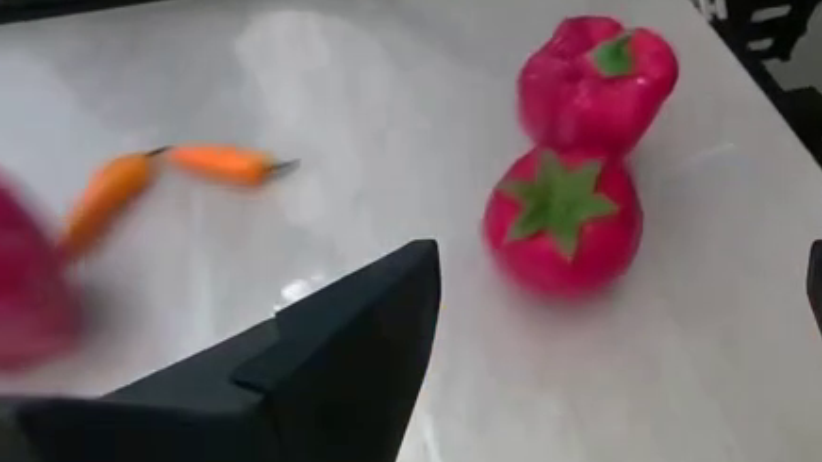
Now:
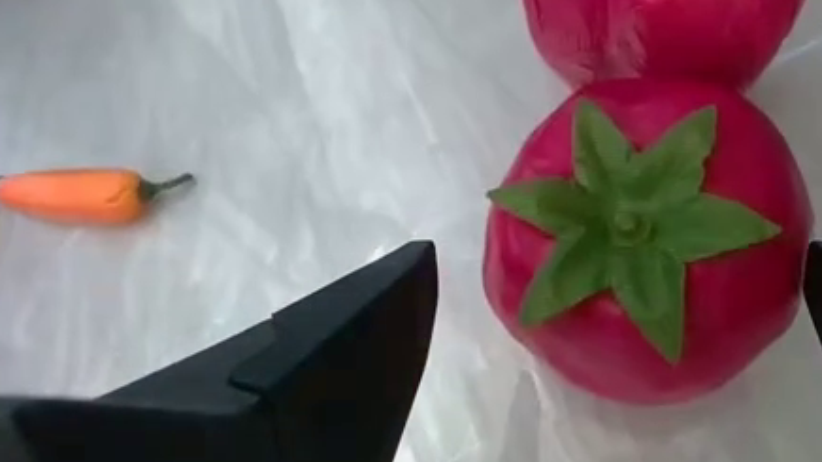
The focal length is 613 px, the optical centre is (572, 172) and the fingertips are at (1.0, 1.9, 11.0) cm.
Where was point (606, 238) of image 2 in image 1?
[546, 209]
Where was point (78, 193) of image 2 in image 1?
[222, 163]
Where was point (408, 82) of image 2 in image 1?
[438, 122]
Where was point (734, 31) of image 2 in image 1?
[617, 128]
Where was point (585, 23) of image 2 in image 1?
[548, 113]
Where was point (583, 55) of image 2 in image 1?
[544, 128]
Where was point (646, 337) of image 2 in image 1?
[560, 252]
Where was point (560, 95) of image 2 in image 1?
[525, 147]
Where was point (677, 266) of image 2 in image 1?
[577, 222]
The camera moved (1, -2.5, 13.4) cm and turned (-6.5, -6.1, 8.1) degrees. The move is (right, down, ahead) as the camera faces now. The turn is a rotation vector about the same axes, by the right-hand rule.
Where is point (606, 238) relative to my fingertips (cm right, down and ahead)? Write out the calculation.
Same point in image 1: (546, 209)
Lens distortion: small
With the camera's turn undone = (546, 209) rotated by (6.5, 6.1, -8.1) degrees = (612, 138)
Disparity in y = 138 − 238 = -100 px
Pixels from centre = 138 − 172 = -34 px
Depth = (focal length × move down − pixels from centre × move ahead) / disparity = (613 × (-2.5) − (-34) × 13.4) / (-100) = (-1532.5 − (-455.6)) / (-100) = -1076.9 / (-100) = 10.8 cm
Right of the camera = (x − centre x) × depth / focal length = (606 − 572) × 10.8 / 613 = 0.6 cm
Down from the camera = (y − centre y) × depth / focal length = (238 − 172) × 10.8 / 613 = 1.2 cm
Offset = (right, down, depth) − fingertips = (0.6, 1.2, 10.8) − (1.0, 1.9, 11.0) = (-0.4, -0.7, -0.2) cm
Between the fingers? yes
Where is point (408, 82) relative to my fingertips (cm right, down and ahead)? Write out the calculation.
Same point in image 1: (438, 122)
Lens distortion: small
With the camera's turn undone = (438, 122) rotated by (6.5, 6.1, -8.1) degrees = (493, 68)
Disparity in x = 493 − 408 = 85 px
Pixels from centre = 493 − 572 = -79 px
Depth = (focal length × move right − pixels from centre × move ahead) / disparity = (613 × 1 − (-79) × 13.4) / 85 = (613 − (-1058.6)) / 85 = 1671.6 / 85 = 19.7 cm
Right of the camera = (x − centre x) × depth / focal length = (408 − 572) × 19.7 / 613 = -5.3 cm
Down from the camera = (y − centre y) × depth / focal length = (82 − 172) × 19.7 / 613 = -2.9 cm
Offset = (right, down, depth) − fingertips = (-5.3, -2.9, 19.7) − (1.0, 1.9, 11.0) = (-6.3, -4.8, 8.7) cm
Between the fingers? no
